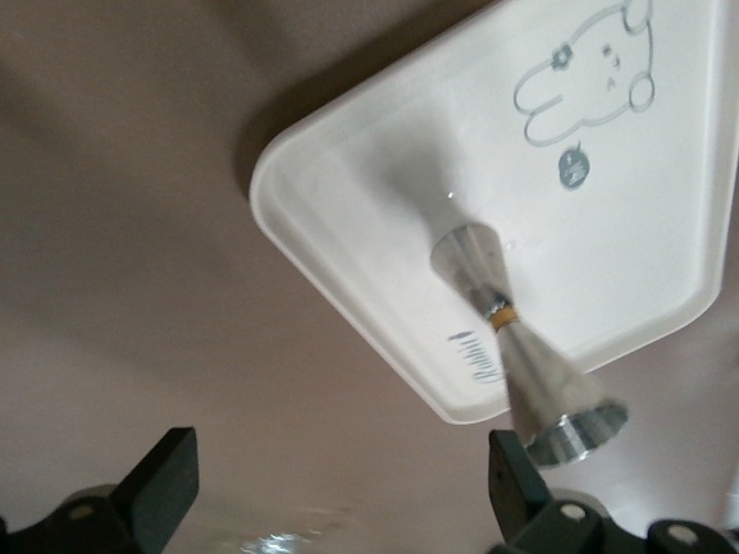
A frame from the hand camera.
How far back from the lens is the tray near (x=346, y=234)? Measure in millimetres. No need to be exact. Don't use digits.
Two hundred forty-seven millimetres
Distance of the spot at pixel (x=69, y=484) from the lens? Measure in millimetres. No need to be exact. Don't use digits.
Three hundred fifty-three millimetres
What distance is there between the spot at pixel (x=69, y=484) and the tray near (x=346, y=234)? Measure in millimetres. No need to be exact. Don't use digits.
Two hundred eighty-three millimetres
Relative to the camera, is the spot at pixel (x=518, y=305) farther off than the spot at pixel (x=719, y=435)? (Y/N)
N
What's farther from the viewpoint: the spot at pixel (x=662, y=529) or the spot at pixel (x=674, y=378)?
The spot at pixel (x=674, y=378)
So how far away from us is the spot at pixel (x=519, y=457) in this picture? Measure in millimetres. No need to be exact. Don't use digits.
One hundred thirty millimetres
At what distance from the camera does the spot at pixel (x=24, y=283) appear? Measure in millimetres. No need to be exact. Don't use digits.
Two hundred twenty-three millimetres
